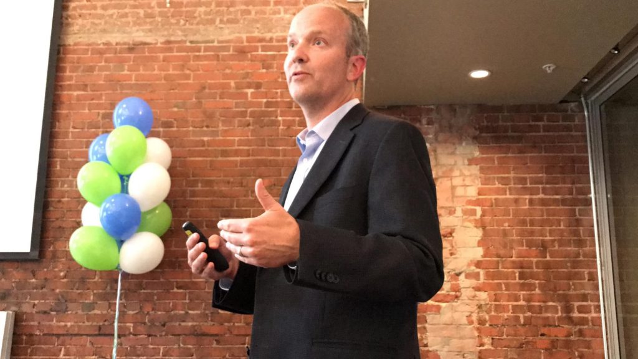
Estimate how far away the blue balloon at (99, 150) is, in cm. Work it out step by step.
Opposite edges: (105, 133), (105, 162)
Actual size ~ 18.2 cm
Apparent size = 162 - 133 = 29 px
Focal length ~ 560 px
Distance from the camera = focal length * actual size / apparent size = 560 * 18.2 / 29 = 351.4 cm
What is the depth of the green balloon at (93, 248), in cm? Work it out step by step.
Opposite edges: (68, 248), (118, 248)
Actual size ~ 28.5 cm
Apparent size = 118 - 68 = 50 px
Distance from the camera = focal length * actual size / apparent size = 560 * 28.5 / 50 = 319.2 cm
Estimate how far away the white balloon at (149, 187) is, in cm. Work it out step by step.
Opposite edges: (131, 196), (166, 169)
Actual size ~ 26.3 cm
Apparent size = sqrt((166 - 131)**2 + (196 - 169)**2) = 44 px
Distance from the camera = focal length * actual size / apparent size = 560 * 26.3 / 44 = 334.7 cm
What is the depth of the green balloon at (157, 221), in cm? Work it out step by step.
Opposite edges: (165, 202), (157, 235)
Actual size ~ 21.0 cm
Apparent size = sqrt((165 - 157)**2 + (235 - 202)**2) = 34 px
Distance from the camera = focal length * actual size / apparent size = 560 * 21.0 / 34 = 345.9 cm
